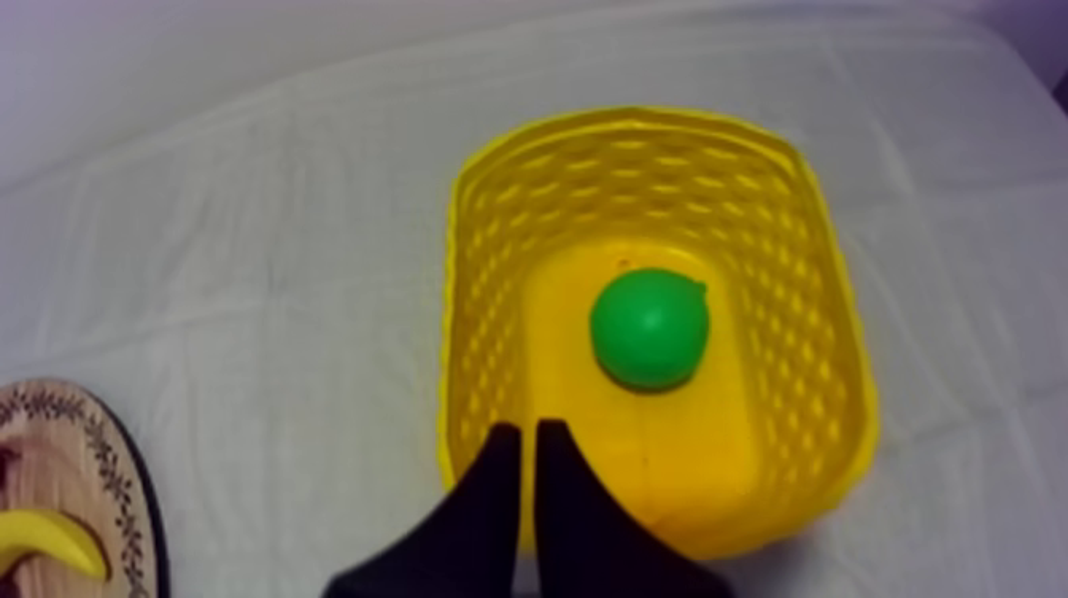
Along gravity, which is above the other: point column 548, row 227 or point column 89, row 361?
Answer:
point column 548, row 227
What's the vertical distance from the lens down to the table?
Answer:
roughly 32.4cm
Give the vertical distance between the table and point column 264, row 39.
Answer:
roughly 4.2cm
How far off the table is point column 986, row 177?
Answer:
roughly 0.0cm
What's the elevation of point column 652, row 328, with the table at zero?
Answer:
roughly 5.0cm
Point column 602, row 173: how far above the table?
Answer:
roughly 5.7cm
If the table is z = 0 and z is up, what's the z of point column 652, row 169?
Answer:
roughly 6.0cm
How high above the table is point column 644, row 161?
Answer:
roughly 6.4cm
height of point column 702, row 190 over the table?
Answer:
roughly 4.9cm
